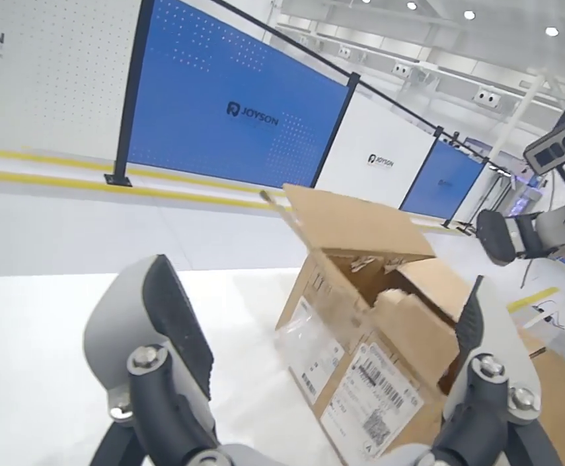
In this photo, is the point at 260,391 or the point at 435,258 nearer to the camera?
the point at 260,391

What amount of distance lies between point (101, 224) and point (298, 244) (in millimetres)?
1199

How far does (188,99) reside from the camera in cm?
206.0

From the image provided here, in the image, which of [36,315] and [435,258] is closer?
[36,315]

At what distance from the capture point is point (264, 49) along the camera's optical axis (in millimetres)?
2094

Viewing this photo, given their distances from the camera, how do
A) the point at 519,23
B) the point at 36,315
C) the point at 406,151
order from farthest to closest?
the point at 519,23, the point at 406,151, the point at 36,315

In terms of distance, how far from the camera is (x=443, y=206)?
4283 mm

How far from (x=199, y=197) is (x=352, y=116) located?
1425mm

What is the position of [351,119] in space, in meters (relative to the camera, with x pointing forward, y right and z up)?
(2.717, 0.590, 0.966)

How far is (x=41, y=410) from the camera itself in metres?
0.288

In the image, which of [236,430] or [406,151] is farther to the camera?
[406,151]

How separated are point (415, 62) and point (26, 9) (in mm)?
6783

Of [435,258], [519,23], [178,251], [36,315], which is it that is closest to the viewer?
[36,315]

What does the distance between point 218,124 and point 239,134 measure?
0.554ft

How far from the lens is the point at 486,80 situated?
5.875 m

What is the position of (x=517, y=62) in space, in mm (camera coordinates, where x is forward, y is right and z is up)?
(5580, 4390, 3274)

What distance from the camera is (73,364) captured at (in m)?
0.337

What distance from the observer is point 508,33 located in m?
5.655

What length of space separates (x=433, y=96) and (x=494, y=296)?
7.590 metres

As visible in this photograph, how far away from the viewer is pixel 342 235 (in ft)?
1.502

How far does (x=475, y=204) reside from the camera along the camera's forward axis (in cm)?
458.8

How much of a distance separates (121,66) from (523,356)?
84.61 inches

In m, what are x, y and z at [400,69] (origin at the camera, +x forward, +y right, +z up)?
(6.568, 2.429, 3.405)
